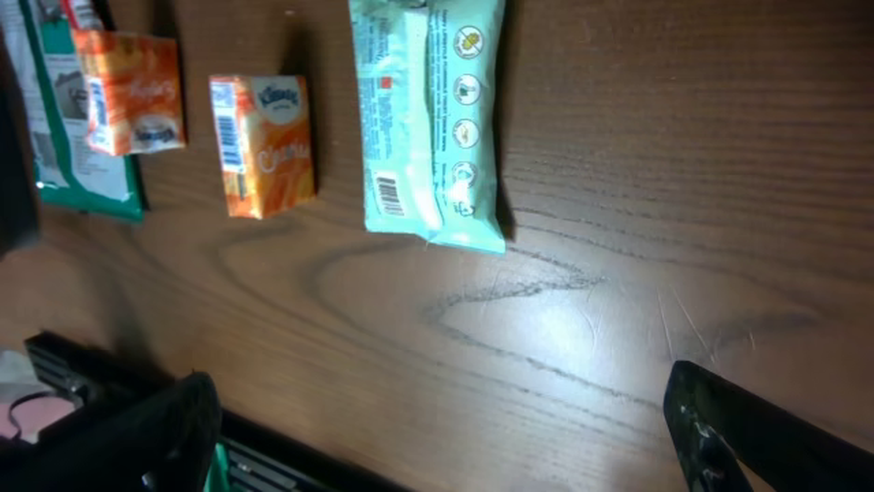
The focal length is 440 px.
- the green packet near [426, 41] separation from fingertips: 15.8 centimeters
